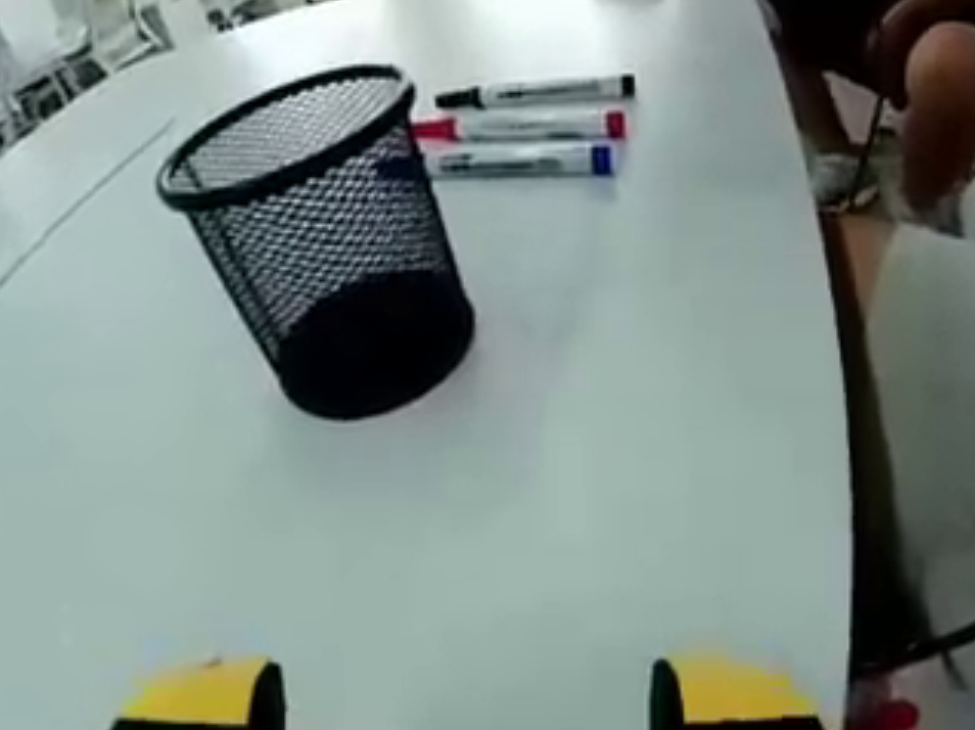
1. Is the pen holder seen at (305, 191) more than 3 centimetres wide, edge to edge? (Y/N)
Y
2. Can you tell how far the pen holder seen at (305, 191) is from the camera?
About 16.9 centimetres
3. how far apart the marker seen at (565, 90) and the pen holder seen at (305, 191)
About 26.4 centimetres
